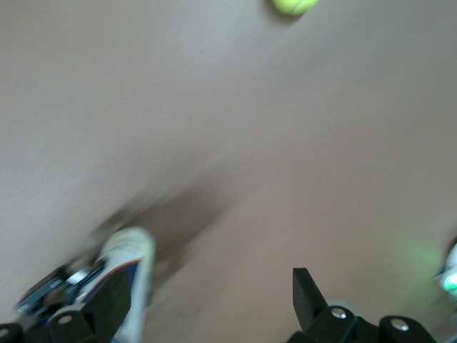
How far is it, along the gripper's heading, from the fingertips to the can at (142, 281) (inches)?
around 6.9 in

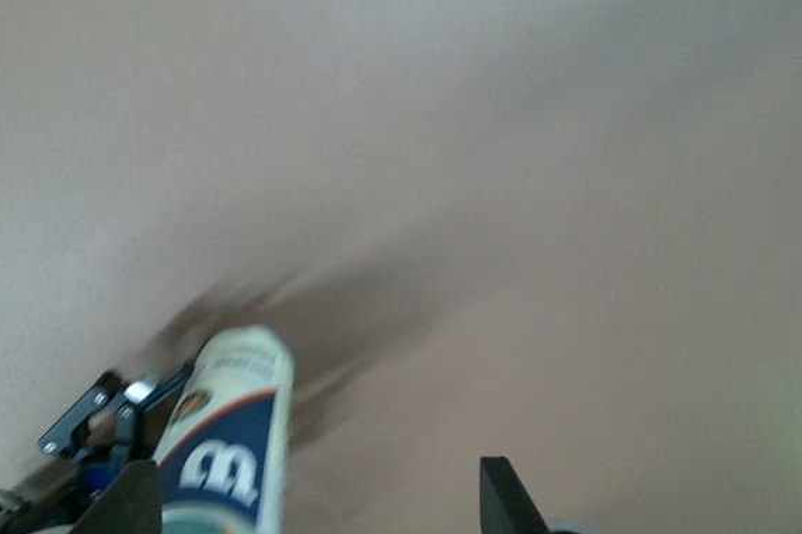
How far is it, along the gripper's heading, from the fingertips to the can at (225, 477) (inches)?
around 3.2 in

